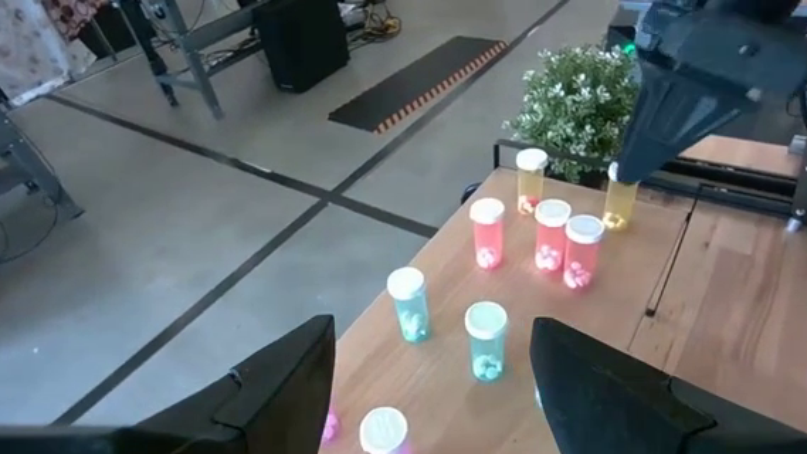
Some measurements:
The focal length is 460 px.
> Does the hand's line of travel pass the pink bottle seen at (383, 426) at a distance of 5 centimetres or less? Answer yes or no.
No.
> State whether the cap seen at (585, 229) appears left or right of the gripper.
Right.
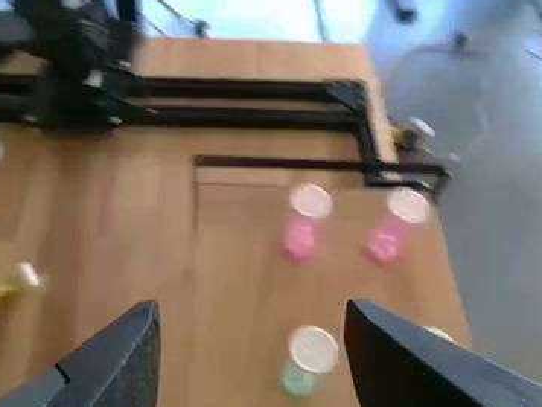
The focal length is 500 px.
> State whether the pink bottle seen at (408, 206) appears left or right of the gripper.
Right.
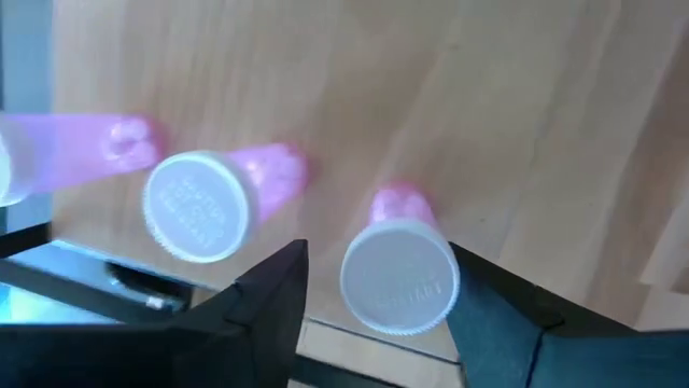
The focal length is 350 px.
> State whether the pink bottle seen at (62, 150) appears left or right of the gripper.
Left.
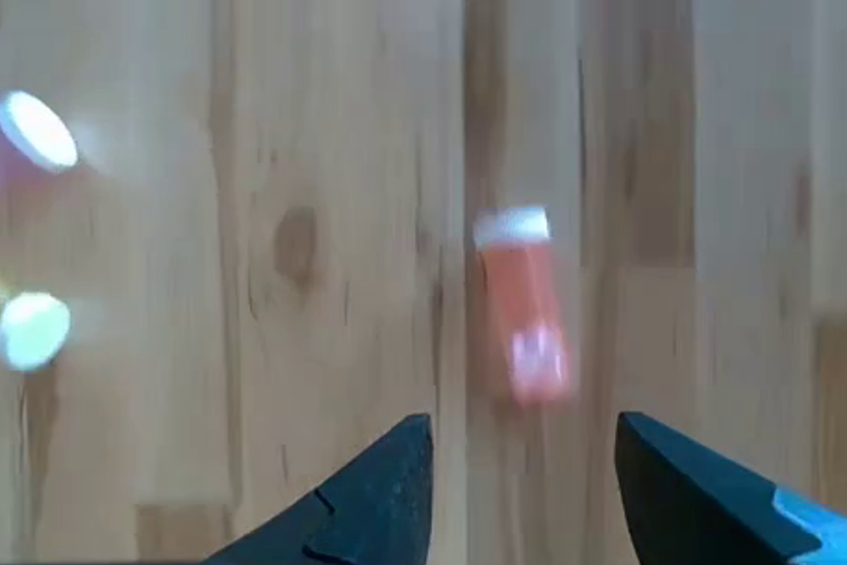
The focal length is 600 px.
> State whether the yellow bottle seen at (10, 317) appears left or right of the gripper.
Left.
